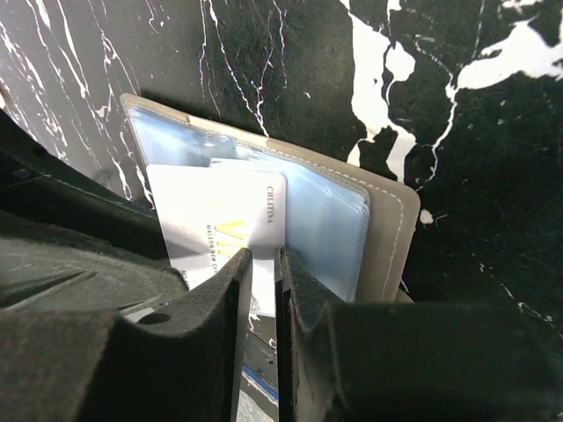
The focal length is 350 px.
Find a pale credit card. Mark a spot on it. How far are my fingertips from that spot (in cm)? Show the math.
Where the fingertips would meet: pixel (263, 253), depth ≈ 14.9 cm
Pale credit card: pixel (215, 211), depth ≈ 14.1 cm
Ahead = object depth - fingertip depth = 14.1 - 14.9 = -0.8 cm
Right of the fingertips ≈ -1.9 cm
Down from the fingertips ≈ -1.8 cm
Distance = √(ahead² + right² + down²) = √((-0.8)² + (-1.9)² + (-1.8)²) = 2.7 cm
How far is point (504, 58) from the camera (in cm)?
7.0
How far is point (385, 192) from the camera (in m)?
0.105
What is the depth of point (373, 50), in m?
0.087
